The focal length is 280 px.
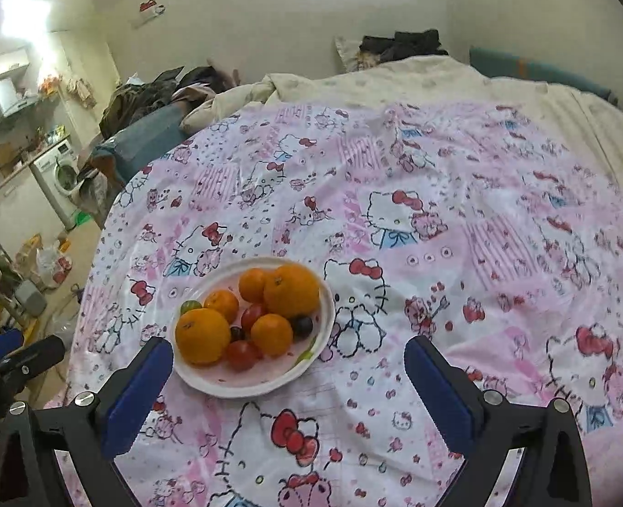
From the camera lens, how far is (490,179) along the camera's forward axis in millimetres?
418

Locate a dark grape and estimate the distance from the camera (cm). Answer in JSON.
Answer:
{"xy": [302, 325], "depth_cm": 29.3}

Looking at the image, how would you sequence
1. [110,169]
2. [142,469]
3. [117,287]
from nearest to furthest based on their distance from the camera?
[142,469], [117,287], [110,169]

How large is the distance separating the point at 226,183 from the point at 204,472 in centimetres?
53.6

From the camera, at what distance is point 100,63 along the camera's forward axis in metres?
2.002

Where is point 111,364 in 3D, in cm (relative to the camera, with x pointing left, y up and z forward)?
(25.3, -14.3, 27.5)

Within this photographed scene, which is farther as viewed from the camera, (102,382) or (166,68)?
(166,68)

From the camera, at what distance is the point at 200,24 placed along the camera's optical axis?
1.099 metres

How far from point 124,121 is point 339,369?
3.378 feet

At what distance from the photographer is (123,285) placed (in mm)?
370

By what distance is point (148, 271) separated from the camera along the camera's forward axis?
402 mm

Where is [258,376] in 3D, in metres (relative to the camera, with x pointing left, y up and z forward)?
(0.053, -0.126, 0.267)

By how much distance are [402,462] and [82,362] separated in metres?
0.411

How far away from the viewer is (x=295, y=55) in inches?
51.70

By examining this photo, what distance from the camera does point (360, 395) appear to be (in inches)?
8.90

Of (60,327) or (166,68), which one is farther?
(166,68)

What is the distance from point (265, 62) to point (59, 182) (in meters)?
2.143

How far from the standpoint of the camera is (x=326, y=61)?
1356mm
